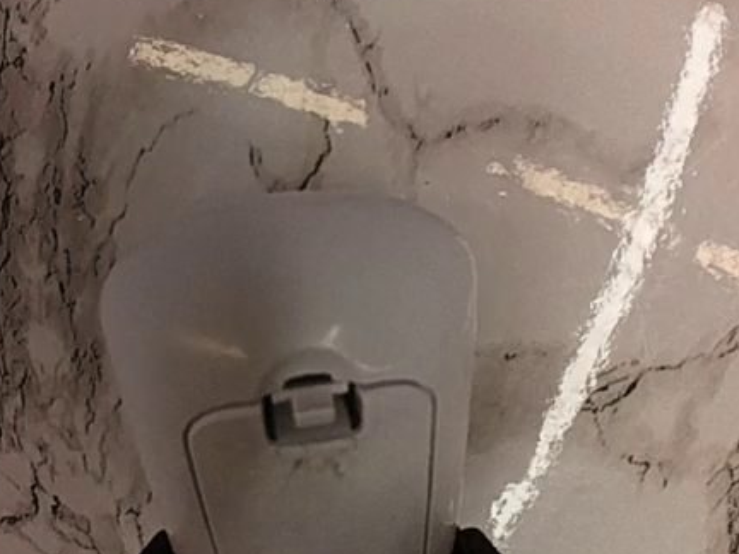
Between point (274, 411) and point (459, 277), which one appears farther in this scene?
point (459, 277)

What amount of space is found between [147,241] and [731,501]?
0.137 meters

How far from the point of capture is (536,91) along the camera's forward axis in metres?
0.091

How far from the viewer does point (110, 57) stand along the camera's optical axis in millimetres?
95

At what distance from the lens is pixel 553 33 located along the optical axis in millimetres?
88

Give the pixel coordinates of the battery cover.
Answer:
[313, 522]

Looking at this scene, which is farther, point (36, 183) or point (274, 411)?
point (36, 183)

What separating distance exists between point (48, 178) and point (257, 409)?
0.070 metres

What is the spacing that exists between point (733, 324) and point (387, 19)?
0.086m

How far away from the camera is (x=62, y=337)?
111 millimetres

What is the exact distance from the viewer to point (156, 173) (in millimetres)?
100

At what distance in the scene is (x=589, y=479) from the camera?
0.108 m

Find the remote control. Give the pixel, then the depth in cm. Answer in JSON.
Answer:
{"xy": [295, 351], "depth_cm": 7.0}

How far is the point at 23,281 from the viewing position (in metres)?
0.109

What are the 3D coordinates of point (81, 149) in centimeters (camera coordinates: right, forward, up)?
(-5.5, 10.0, 2.5)

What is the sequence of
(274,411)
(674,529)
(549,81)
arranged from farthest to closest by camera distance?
(674,529), (549,81), (274,411)

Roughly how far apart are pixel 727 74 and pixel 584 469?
80mm

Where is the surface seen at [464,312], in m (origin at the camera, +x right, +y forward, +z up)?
(0.016, 0.098, -0.006)

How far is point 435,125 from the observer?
0.308ft

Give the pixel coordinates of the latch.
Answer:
(307,409)
